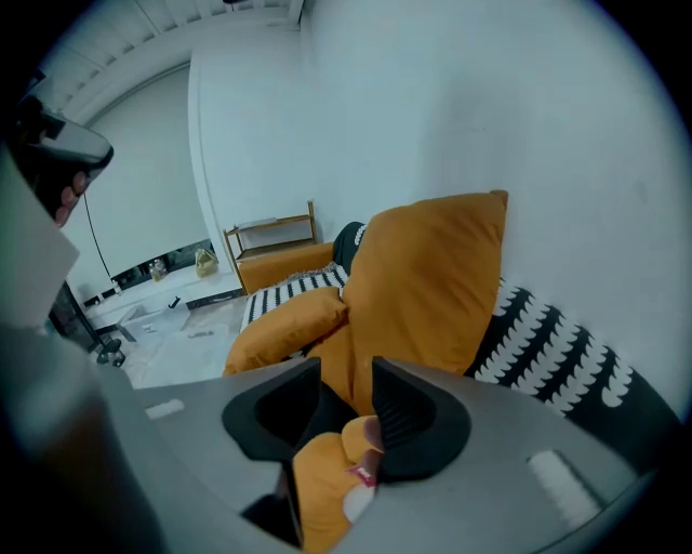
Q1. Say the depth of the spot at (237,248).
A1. ~128.3 centimeters

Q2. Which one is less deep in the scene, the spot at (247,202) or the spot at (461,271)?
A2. the spot at (461,271)

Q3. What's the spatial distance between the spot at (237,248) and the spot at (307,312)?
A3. ~132.7 centimeters

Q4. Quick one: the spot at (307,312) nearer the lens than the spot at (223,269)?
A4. yes

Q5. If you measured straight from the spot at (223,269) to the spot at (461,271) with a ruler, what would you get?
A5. ~171.4 centimeters

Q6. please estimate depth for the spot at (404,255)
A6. ~30.6 centimeters

